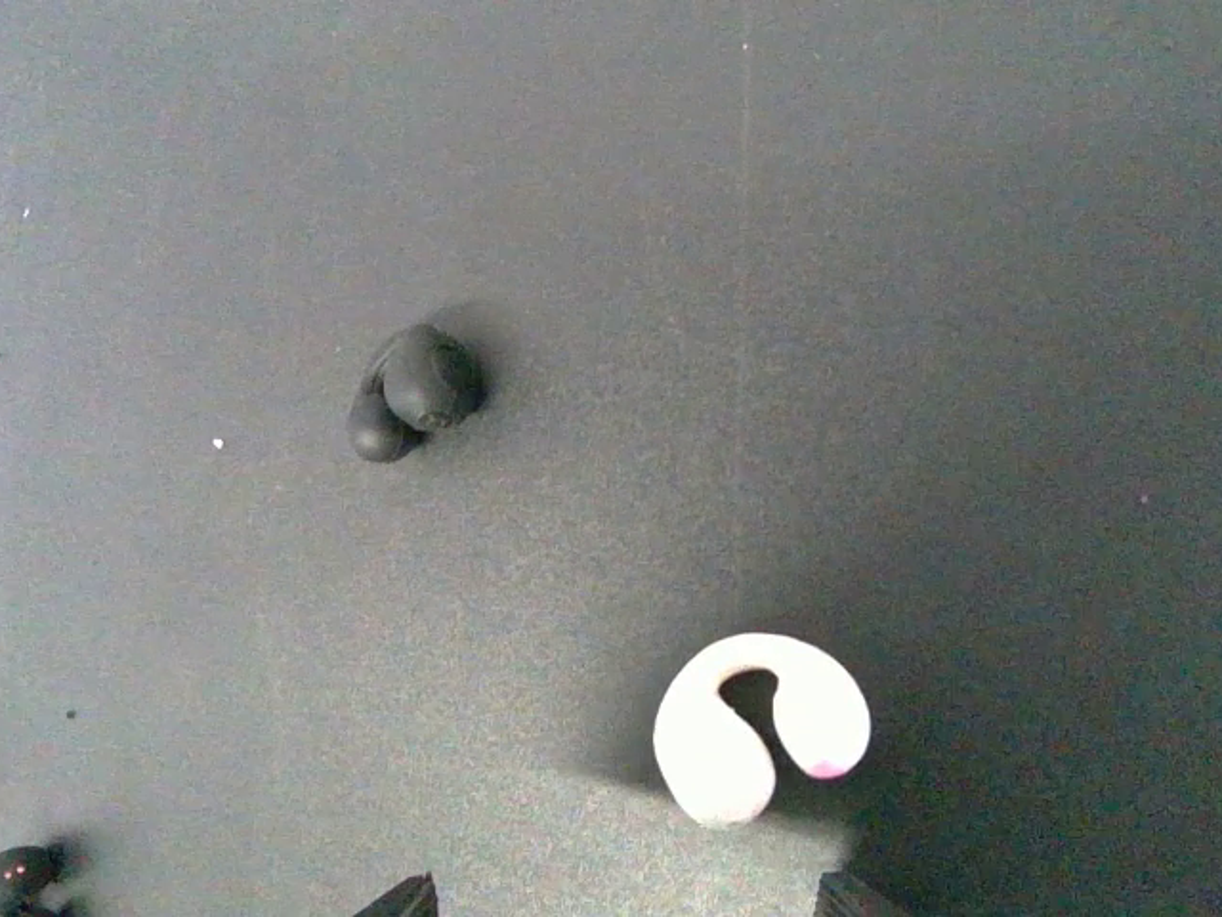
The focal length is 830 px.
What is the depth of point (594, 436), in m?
0.134
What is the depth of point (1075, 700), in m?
0.098
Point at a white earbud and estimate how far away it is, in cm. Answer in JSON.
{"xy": [713, 755], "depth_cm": 11.0}
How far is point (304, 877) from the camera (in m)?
0.157
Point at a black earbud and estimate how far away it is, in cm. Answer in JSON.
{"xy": [421, 392], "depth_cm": 13.6}
